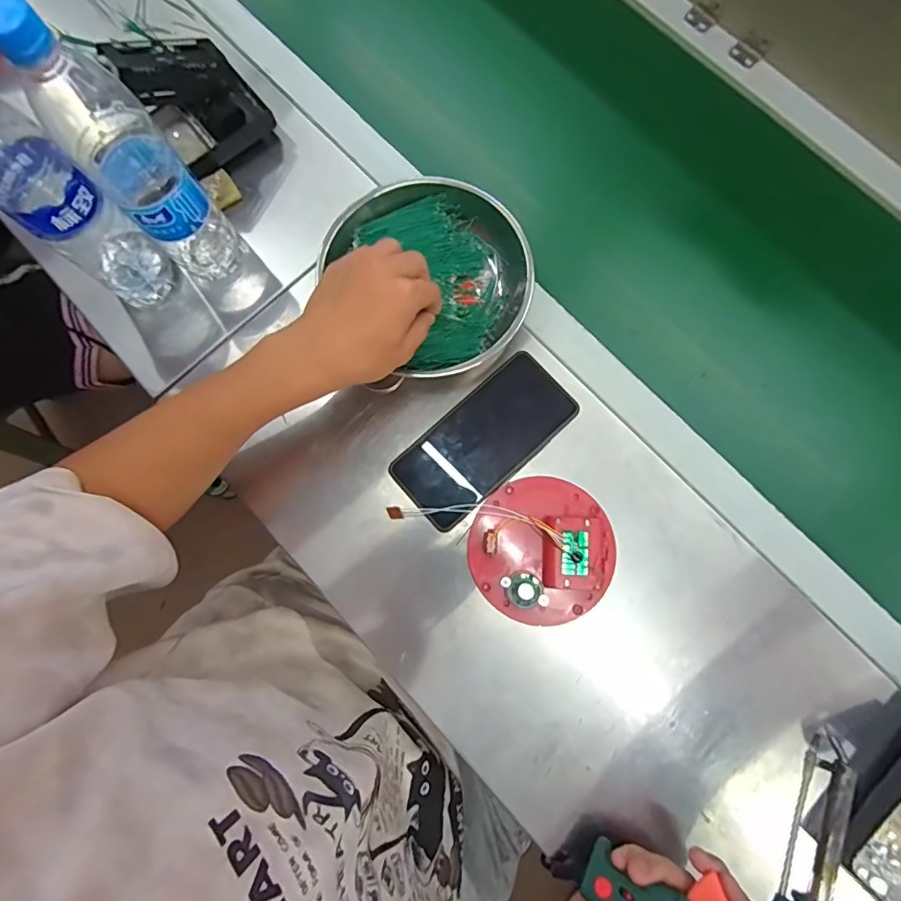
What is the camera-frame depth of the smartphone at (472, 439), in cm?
43.2
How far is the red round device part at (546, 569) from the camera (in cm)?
41.6
